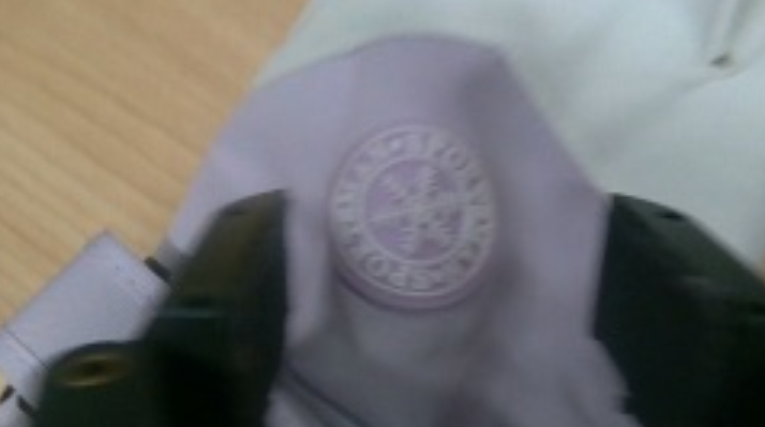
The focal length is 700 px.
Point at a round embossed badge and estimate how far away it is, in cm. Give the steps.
Position in the image: (413, 200)
Opposite edges: (413, 126), (413, 306)
Size in pixels = 306 - 126 = 180 px
Physical size ≈ 2.9 cm
Distance from the camera = focal length × physical size / size in pixels = 700 × 2.9 / 180 = 11.3 cm
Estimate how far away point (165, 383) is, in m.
0.068
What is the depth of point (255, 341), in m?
0.077
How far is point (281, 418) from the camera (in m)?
0.097
